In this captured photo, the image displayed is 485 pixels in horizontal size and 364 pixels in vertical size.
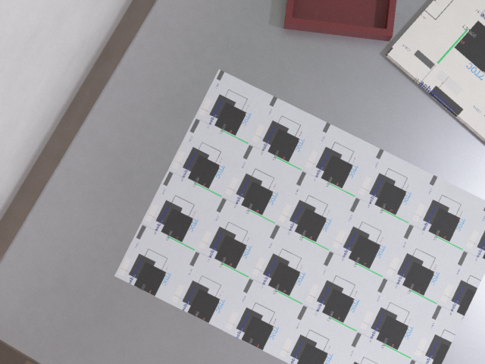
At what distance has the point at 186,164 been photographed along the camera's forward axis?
93.9 centimetres

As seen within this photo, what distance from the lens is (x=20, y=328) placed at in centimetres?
92.7

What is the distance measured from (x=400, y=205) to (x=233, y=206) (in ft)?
0.497

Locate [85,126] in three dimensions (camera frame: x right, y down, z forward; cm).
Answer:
(-14.3, -5.1, 94.2)

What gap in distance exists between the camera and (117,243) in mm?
933

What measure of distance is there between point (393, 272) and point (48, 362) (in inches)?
12.55

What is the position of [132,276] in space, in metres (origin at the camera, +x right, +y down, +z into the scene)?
(-0.098, 0.085, 0.930)

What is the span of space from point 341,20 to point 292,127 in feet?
0.352

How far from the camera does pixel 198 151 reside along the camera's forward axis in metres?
0.940

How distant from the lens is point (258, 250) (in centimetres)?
93.2

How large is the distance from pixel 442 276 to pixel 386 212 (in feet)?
0.249

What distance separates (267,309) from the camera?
3.045ft

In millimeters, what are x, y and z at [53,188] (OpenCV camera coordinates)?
(-171, 6, 937)

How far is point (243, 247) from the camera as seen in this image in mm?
933

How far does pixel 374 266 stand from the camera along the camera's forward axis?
0.931 m

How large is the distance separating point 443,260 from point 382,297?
2.55 inches

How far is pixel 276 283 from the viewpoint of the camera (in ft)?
3.051

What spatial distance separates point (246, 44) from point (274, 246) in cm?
18.7
